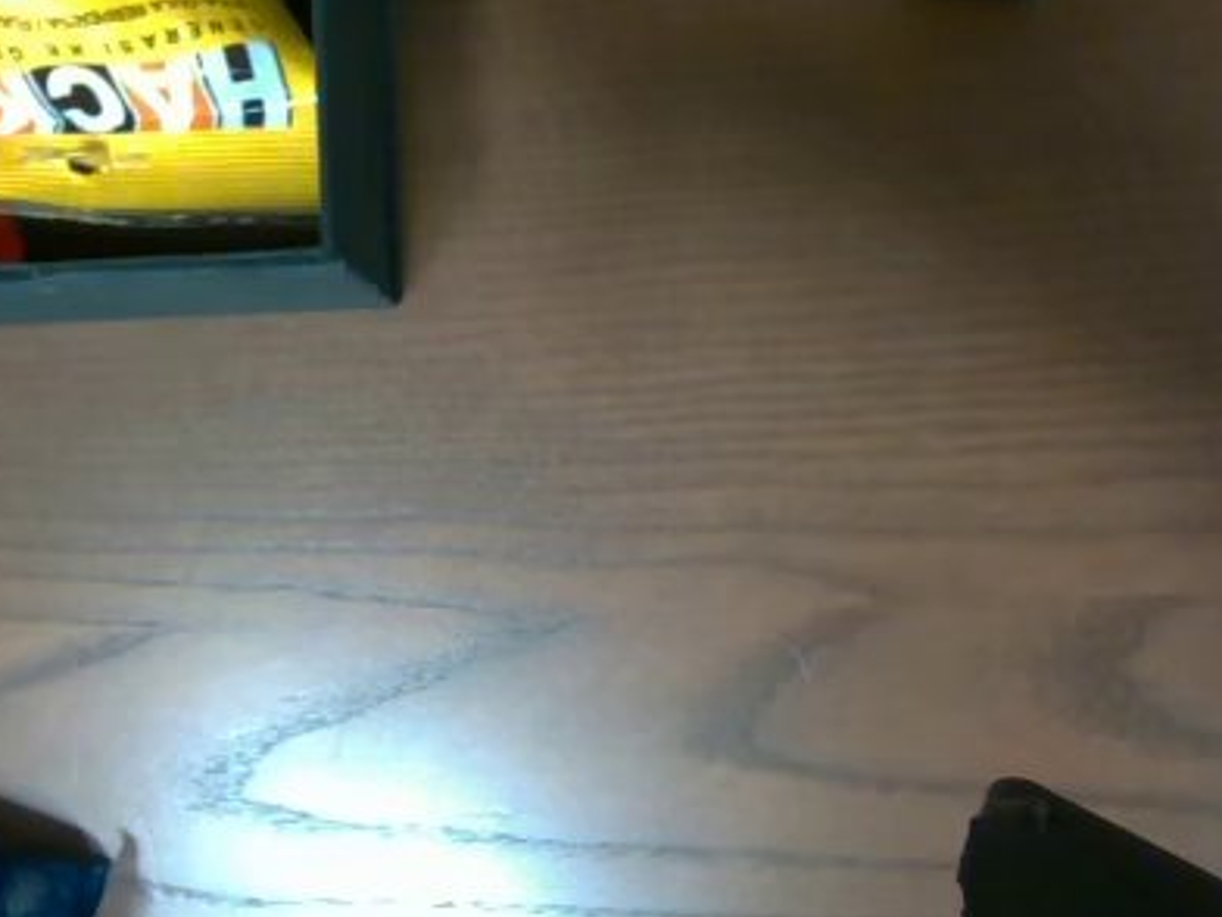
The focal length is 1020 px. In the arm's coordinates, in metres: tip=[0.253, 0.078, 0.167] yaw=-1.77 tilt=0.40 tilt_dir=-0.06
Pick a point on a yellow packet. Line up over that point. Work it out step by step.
Yellow packet: pixel (98, 95)
Going straight down, the gripper lands at: (511, 600)
Gap right in the picture ≈ -0.089 m
Gap up in the picture ≈ 0.117 m
Picture right, in the arm's axes = (cos(yaw), sin(yaw)) = (cos(-1.77), sin(-1.77)) = (-0.198, -0.980)
Picture up, in the arm's axes = (-sin(yaw), cos(yaw)) = (0.980, -0.198)
Move = gap right × picture right + gap up × picture up = -0.089 × (-0.198, -0.980) + 0.117 × (0.980, -0.198) = (0.132, 0.064) m
Target = tip + move = (0.253, 0.078) + (0.132, 0.064) = (0.385, 0.142) m
Length of the move = √(0.132² + 0.064²) = 0.147 m
Lined up to begin with (within 0.02 m)? 0.147 ≥ 0.02, so no
